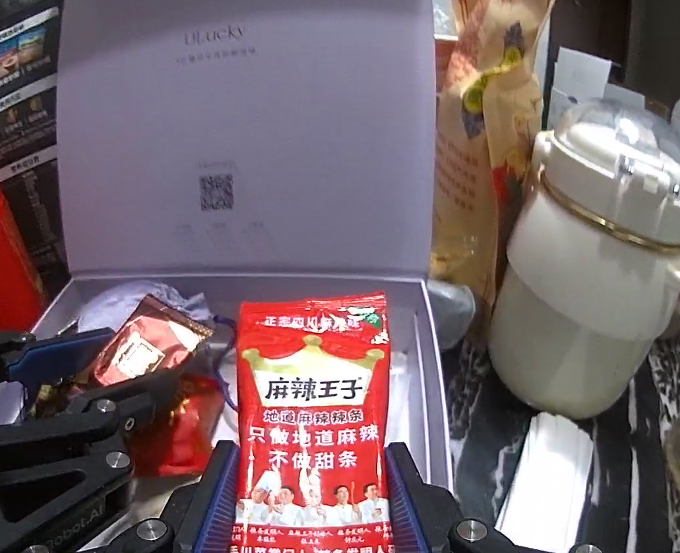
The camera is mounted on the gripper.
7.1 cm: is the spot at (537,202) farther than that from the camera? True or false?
true
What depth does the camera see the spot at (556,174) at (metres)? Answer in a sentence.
Seen from the camera, the spot at (556,174) lies at a depth of 0.157 m.
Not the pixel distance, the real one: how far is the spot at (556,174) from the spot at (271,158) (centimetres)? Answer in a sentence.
In the real scene, the spot at (556,174) and the spot at (271,158) are separated by 13.5 cm, point to point.
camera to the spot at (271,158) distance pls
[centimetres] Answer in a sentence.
Relative to the camera, the spot at (271,158) sits at a depth of 19.8 cm.
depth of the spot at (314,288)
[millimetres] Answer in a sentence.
The camera sees the spot at (314,288) at a depth of 217 mm.
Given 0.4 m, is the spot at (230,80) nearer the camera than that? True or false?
true
